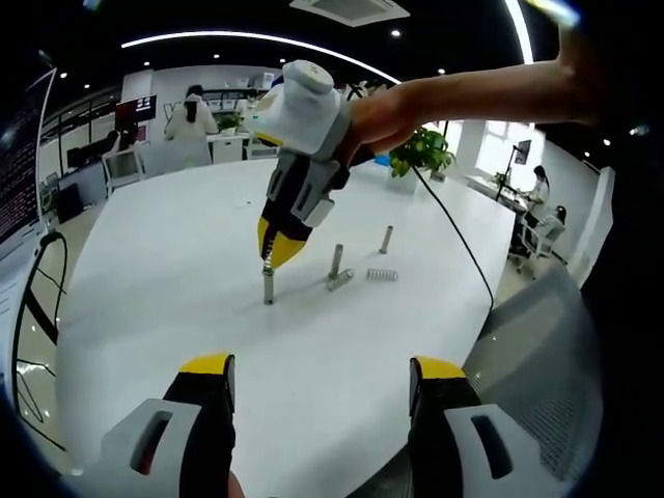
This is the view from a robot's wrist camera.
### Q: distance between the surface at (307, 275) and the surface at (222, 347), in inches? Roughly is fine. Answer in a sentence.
The Euclidean distance from the surface at (307, 275) to the surface at (222, 347) measures 7in.

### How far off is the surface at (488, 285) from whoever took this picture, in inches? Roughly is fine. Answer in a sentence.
From the viewpoint of this photo, the surface at (488, 285) is 15in away.

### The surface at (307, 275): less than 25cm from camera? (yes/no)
No.

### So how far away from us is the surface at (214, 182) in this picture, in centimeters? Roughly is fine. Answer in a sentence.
From the viewpoint of this photo, the surface at (214, 182) is 69cm away.

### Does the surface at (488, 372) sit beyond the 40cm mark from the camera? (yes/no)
No.

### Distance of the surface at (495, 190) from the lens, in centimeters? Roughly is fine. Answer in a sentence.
The surface at (495, 190) lies at roughly 240cm from the camera.

